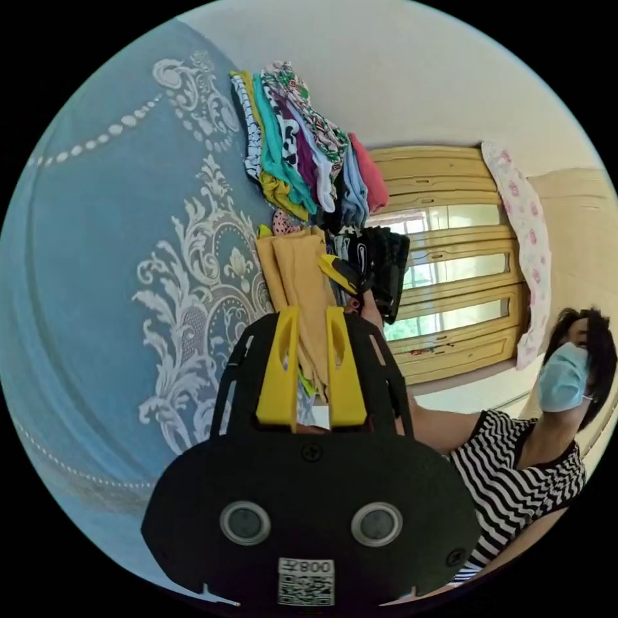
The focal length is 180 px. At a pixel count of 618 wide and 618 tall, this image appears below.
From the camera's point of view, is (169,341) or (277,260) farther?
(277,260)

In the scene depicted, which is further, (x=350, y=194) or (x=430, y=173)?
(x=430, y=173)

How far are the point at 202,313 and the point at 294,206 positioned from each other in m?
0.441

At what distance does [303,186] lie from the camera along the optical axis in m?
0.373

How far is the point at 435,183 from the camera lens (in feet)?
3.093

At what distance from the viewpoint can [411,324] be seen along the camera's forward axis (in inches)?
54.24

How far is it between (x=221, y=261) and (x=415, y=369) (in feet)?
5.858

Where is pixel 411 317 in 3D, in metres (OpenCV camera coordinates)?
(0.832, 0.066, 1.362)

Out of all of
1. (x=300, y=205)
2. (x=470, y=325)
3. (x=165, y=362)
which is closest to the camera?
(x=165, y=362)

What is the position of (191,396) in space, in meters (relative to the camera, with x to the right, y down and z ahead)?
(-0.109, 0.079, 0.138)

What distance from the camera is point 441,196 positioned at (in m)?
0.967

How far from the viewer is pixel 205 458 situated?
41 mm

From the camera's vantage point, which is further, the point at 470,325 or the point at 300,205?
the point at 470,325

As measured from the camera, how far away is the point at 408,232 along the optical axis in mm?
1155

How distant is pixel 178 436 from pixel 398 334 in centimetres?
158.6

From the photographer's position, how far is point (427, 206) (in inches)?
40.43

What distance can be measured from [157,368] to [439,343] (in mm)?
1784

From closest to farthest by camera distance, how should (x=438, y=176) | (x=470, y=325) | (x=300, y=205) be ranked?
(x=300, y=205)
(x=438, y=176)
(x=470, y=325)

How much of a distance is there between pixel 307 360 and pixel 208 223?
301 mm

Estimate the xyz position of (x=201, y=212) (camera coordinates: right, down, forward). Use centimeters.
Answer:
(-12.6, -11.4, 17.7)

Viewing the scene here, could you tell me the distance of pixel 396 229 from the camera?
1.176 meters

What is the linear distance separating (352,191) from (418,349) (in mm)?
1366

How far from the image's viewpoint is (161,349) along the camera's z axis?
0.400ft
